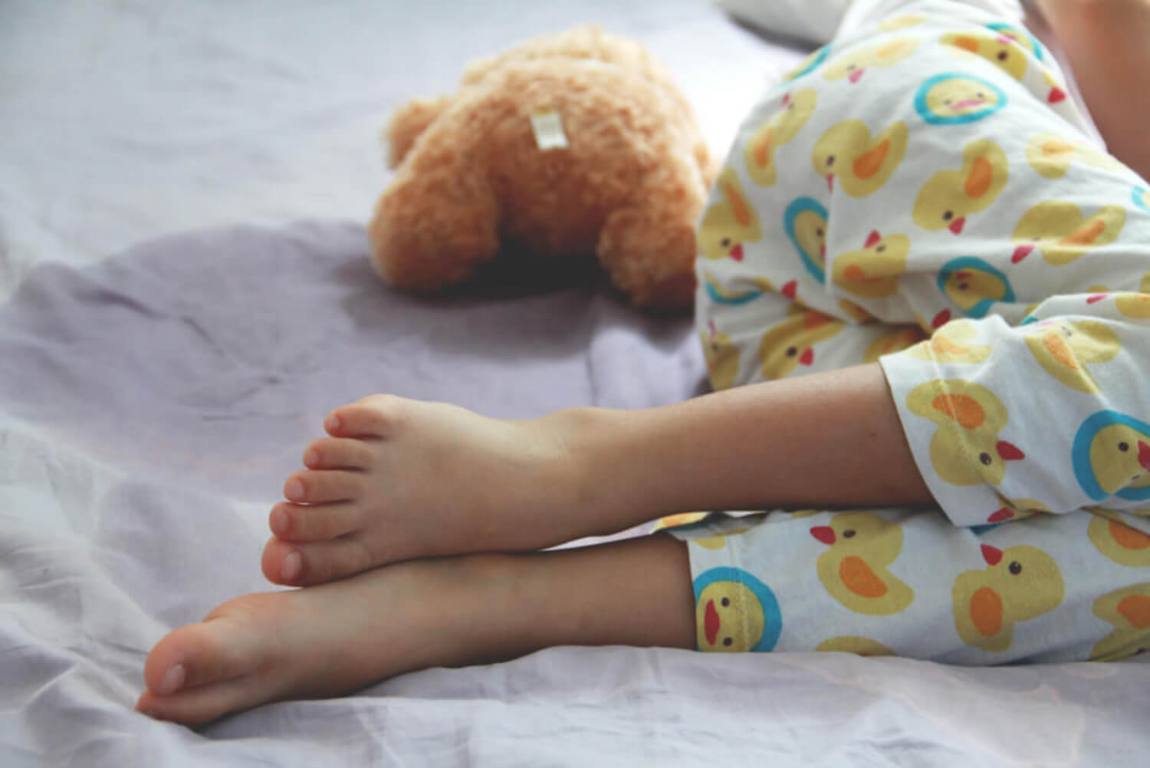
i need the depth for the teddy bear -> 33.6 inches
